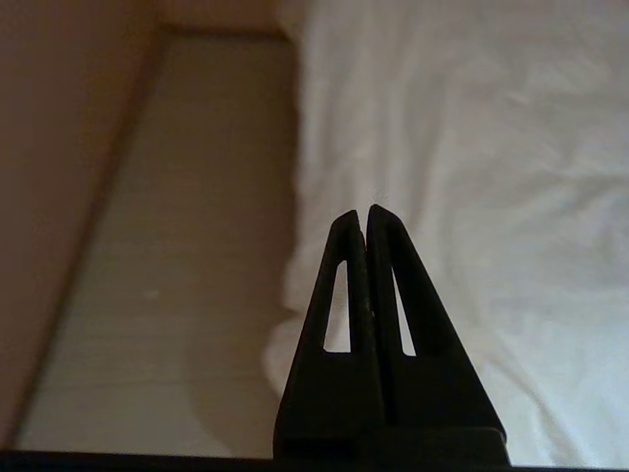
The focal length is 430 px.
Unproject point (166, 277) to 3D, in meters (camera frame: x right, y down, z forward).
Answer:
(-0.403, 0.115, 1.180)

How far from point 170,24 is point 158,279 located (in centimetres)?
137.3

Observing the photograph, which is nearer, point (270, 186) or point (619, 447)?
point (619, 447)

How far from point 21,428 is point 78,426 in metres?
0.11

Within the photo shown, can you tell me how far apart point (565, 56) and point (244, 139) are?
3.357 feet

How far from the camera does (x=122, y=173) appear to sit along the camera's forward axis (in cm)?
140.2

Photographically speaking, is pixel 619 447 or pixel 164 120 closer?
pixel 619 447

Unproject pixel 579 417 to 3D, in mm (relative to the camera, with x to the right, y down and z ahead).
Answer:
(294, 201, 455)

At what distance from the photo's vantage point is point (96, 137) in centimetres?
130.7

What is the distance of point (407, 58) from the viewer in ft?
2.83

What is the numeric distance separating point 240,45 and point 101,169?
95.2cm

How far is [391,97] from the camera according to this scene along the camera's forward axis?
29.88 inches

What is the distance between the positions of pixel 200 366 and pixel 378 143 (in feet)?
2.27

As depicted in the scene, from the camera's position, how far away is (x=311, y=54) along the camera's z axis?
0.85m

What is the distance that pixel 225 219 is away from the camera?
1.32 metres

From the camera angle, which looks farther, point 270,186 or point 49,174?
point 270,186

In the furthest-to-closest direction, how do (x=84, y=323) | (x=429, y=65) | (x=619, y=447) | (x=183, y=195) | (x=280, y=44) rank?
(x=280, y=44) → (x=183, y=195) → (x=84, y=323) → (x=429, y=65) → (x=619, y=447)

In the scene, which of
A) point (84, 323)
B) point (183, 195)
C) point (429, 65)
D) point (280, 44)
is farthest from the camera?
point (280, 44)

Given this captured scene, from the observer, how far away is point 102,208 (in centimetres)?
130.6

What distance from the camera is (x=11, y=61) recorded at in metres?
0.90

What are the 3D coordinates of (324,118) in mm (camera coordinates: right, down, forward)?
(18, -204, 742)

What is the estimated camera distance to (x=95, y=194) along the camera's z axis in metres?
1.29

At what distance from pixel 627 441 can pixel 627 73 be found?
2.794 feet
